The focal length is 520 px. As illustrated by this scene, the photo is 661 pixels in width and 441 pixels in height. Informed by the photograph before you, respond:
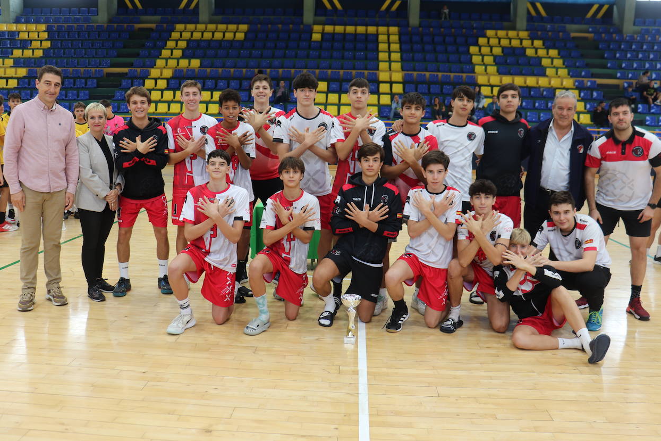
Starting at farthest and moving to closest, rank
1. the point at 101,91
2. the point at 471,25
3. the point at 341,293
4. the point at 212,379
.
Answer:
the point at 471,25 > the point at 101,91 > the point at 341,293 > the point at 212,379

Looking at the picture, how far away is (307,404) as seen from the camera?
299 cm

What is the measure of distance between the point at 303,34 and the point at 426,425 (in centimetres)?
2027

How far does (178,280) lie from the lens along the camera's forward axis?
4.02 m

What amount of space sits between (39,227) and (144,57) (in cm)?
1789

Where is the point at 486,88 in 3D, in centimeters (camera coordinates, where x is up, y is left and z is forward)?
(451, -535, 1788)

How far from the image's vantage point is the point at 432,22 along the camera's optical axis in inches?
871

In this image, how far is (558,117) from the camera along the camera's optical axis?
4485 millimetres

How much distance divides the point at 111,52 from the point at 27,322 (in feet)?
63.0

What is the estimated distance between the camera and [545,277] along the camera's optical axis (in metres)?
3.83

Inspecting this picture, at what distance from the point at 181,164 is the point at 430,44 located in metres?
18.0

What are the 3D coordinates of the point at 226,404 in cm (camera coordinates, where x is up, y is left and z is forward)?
(-106, 60, 296)

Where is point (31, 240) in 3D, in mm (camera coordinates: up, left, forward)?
(-164, 2496, 4286)

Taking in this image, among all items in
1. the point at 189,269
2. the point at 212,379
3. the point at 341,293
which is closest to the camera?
the point at 212,379

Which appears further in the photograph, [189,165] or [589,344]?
[189,165]

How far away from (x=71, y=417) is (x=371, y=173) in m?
2.68

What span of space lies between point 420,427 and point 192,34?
2135 cm

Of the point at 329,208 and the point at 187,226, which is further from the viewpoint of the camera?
the point at 329,208

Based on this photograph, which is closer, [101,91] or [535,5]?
[101,91]

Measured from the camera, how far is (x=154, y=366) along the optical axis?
11.2ft

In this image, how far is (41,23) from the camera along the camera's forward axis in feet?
72.6

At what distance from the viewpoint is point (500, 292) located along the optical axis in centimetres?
409

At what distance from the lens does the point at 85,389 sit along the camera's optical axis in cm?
307
